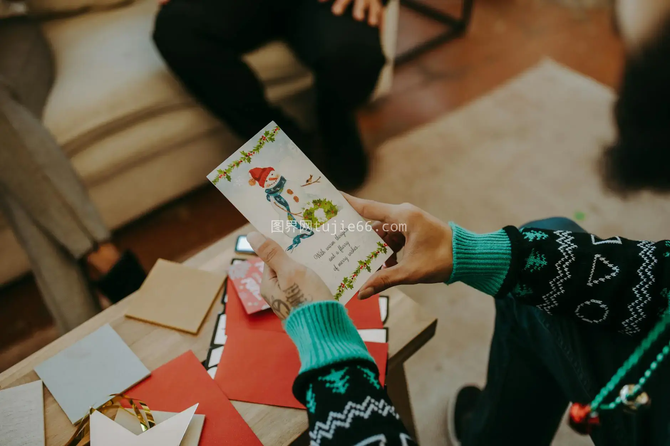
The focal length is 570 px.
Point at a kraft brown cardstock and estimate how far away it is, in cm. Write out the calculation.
Location: (176, 296)
Edges: (126, 311), (222, 285)
Apparent size = √((222 - 126)² + (311 - 285)²) = 99 px
True size ≈ 13.6 cm
Depth = focal length · true size / apparent size = 570 · 13.6 / 99 = 78.3 cm
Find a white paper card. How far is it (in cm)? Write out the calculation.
Location: (301, 211)
Edges: (236, 151), (369, 276)
Apparent size = √((369 - 236)² + (276 - 151)²) = 183 px
True size ≈ 20.9 cm
Depth = focal length · true size / apparent size = 570 · 20.9 / 183 = 65.1 cm
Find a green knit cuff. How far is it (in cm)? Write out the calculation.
Location: (324, 335)
Edges: (287, 317), (373, 360)
Apparent size = √((373 - 287)² + (360 - 317)²) = 96 px
True size ≈ 9.9 cm
Depth = focal length · true size / apparent size = 570 · 9.9 / 96 = 58.8 cm
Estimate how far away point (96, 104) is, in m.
1.058
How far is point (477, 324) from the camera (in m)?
1.097
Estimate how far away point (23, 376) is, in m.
0.707
